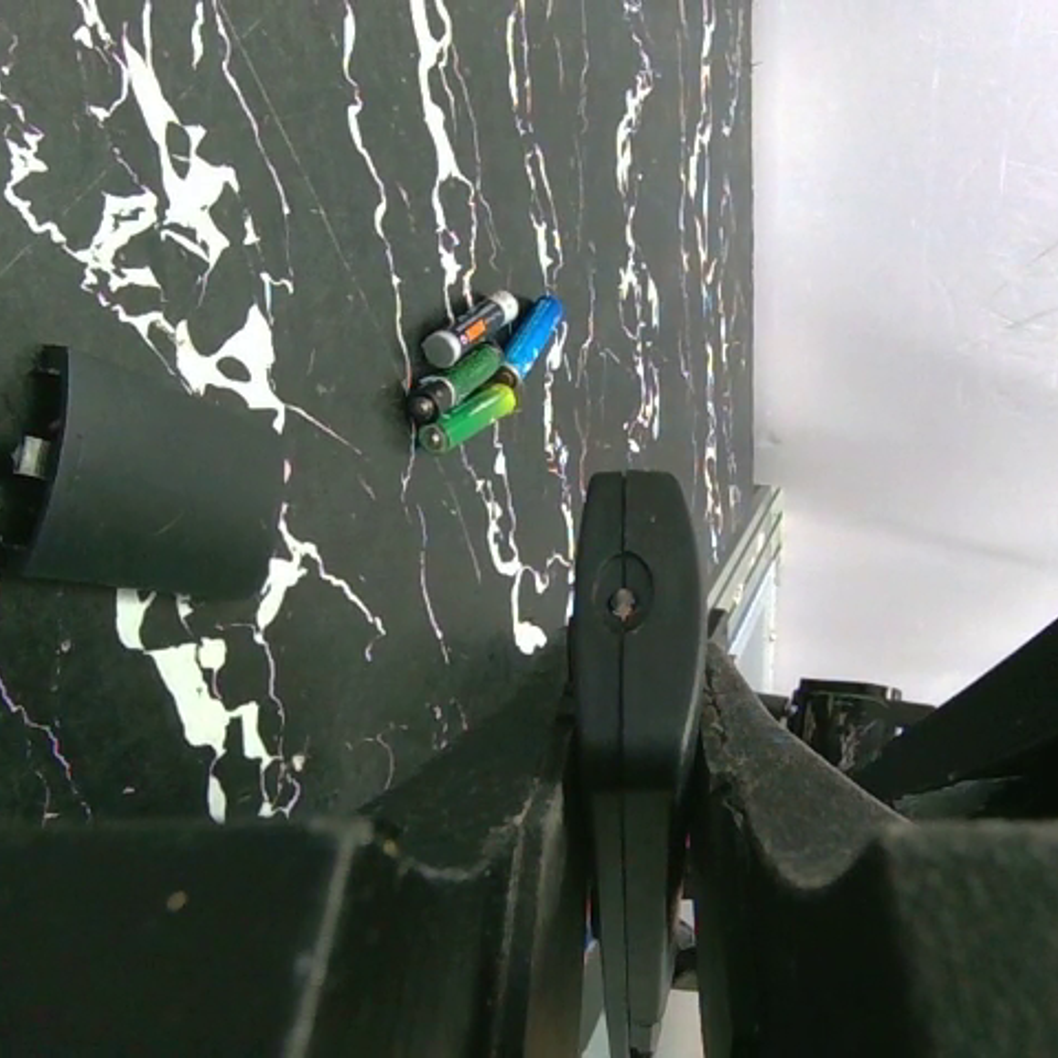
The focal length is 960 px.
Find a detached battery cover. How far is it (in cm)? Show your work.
Location: (148, 468)
Edges: (129, 587), (164, 380)
Span in pixels = sqrt((164 - 129)**2 + (587 - 380)**2) = 210 px
True span ~ 3.8 cm
Depth = focal length * true span / span in pixels = 960 * 3.8 / 210 = 17.4 cm
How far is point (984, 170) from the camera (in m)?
0.633
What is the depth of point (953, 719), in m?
0.186
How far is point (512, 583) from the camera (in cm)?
33.5
